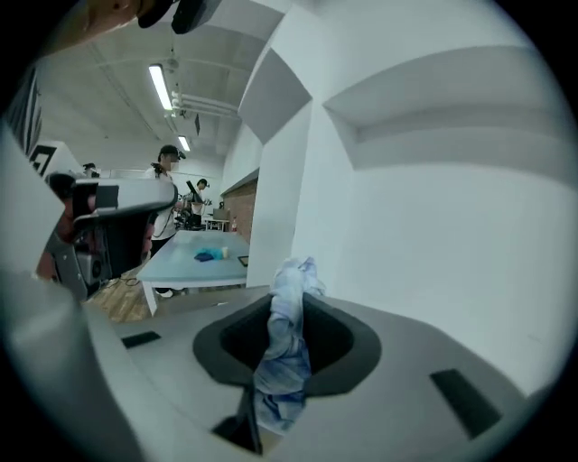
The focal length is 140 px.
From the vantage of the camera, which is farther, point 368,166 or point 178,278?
point 178,278

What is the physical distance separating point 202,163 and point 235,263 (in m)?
3.517

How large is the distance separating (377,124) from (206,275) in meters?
0.776

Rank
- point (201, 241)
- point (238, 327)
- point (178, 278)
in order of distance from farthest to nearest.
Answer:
1. point (201, 241)
2. point (178, 278)
3. point (238, 327)

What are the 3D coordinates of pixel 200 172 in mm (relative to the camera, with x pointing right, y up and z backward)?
(-2264, 1461, -2988)

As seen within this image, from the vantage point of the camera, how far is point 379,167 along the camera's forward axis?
208 millimetres

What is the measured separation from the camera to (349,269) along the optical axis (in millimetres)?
267

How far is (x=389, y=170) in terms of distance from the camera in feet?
0.632

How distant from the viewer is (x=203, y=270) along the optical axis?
588 mm

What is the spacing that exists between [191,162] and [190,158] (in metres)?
0.128

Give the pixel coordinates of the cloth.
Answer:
(284, 353)

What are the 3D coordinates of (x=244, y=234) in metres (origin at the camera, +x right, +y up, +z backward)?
(-0.386, -0.039, -1.156)

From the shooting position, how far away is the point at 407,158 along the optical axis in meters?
0.163

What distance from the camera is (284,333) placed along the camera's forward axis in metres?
0.079

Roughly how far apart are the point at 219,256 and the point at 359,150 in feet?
2.680

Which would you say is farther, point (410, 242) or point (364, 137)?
point (364, 137)

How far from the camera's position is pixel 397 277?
0.184m

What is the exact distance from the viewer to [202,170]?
300.4 centimetres
